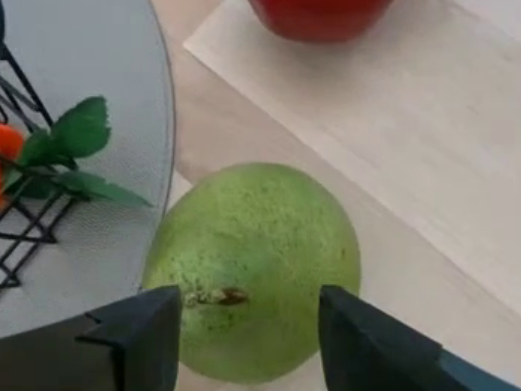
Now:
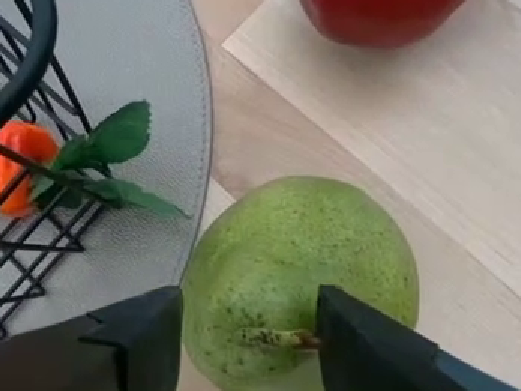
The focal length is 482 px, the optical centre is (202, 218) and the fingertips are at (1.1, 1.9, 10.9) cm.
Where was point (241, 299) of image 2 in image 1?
[181, 267]
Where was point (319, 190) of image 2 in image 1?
[264, 173]
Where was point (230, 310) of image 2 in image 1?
[172, 277]
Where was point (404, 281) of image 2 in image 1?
[342, 253]
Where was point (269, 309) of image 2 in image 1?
[206, 273]
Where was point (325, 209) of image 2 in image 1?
[268, 189]
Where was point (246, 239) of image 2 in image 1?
[195, 218]
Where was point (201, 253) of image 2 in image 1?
[155, 232]
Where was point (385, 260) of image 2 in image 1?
[323, 234]
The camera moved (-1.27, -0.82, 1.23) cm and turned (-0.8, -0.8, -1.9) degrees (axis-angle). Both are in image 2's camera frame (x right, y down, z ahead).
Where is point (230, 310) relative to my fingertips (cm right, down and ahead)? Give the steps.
Same point in image 1: (172, 277)
Lens distortion: small
With the camera's turn undone = (172, 277) rotated by (0.8, 0.8, 1.9) degrees = (177, 269)
Shift in x = 177 − 230 = -53 px
Pixels from centre = 177 − 202 = -25 px
Depth = (focal length × move right − pixels from centre × move ahead) ÷ shift = (482 × (-1.27) − (-25) × 1.23) ÷ (-53) = (-612.14 − (-30.75)) ÷ (-53) = -581.39 ÷ (-53) = 11.0 cm
Right of the camera = (x − centre x) × depth ÷ focal length = (230 − 202) × 11.0 ÷ 482 = 0.6 cm
Down from the camera = (y − centre y) × depth ÷ focal length = (310 − 218) × 11.0 ÷ 482 = 2.1 cm
From the fingertips = (right, down, depth) − fingertips = (0.6, 2.1, 11.0) − (1.1, 1.9, 10.9) = (-0.5, 0.2, 0.1) cm
Between the fingers? yes
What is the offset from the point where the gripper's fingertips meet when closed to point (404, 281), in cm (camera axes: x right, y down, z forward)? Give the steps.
Same point in image 1: (342, 253)
Lens distortion: small
With the camera's turn undone = (342, 253) rotated by (0.8, 0.8, 1.9) degrees = (348, 251)
Shift in x = 348 − 404 = -56 px
Pixels from centre = 348 − 202 = 146 px
Depth = (focal length × move right − pixels from centre × move ahead) ÷ shift = (482 × (-1.27) − 146 × 1.23) ÷ (-56) = (-612.14 − 179.58) ÷ (-56) = -791.72 ÷ (-56) = 14.1 cm
Right of the camera = (x − centre x) × depth ÷ focal length = (404 − 202) × 14.1 ÷ 482 = 5.9 cm
Down from the camera = (y − centre y) × depth ÷ focal length = (281 − 218) × 14.1 ÷ 482 = 1.8 cm
From the fingertips = (right, down, depth) − fingertips = (5.9, 1.8, 14.1) − (1.1, 1.9, 10.9) = (4.8, -0.1, 3.2) cm
Between the fingers? no
